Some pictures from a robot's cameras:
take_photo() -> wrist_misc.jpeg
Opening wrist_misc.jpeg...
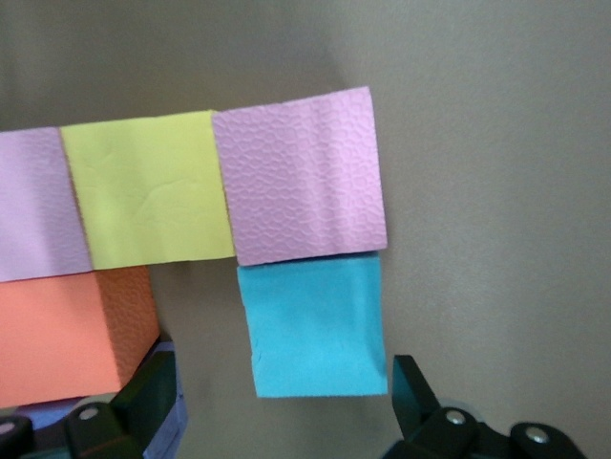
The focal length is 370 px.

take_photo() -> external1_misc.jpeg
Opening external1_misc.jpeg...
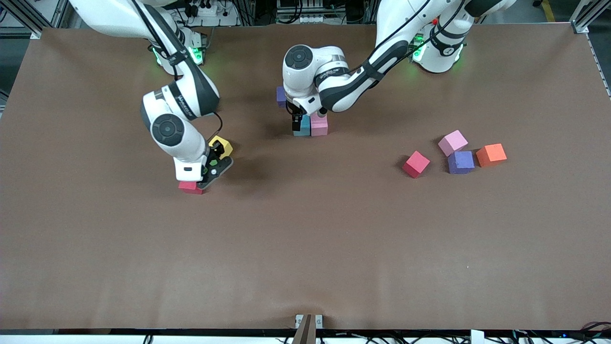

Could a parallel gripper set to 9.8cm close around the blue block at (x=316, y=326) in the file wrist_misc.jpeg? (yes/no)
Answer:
Yes
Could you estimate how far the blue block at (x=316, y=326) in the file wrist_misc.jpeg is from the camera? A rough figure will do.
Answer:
Approx. 15cm
